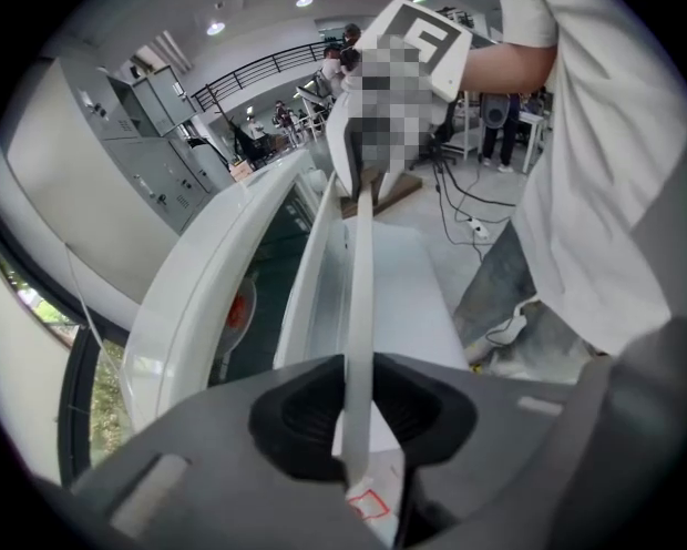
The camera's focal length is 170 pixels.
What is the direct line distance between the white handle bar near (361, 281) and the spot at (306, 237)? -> 220 mm
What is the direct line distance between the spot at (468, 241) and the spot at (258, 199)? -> 1389 mm
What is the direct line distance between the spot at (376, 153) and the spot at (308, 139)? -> 5825 mm
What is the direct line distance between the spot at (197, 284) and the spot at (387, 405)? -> 152 mm
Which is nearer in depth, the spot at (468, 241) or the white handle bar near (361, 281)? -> the white handle bar near (361, 281)
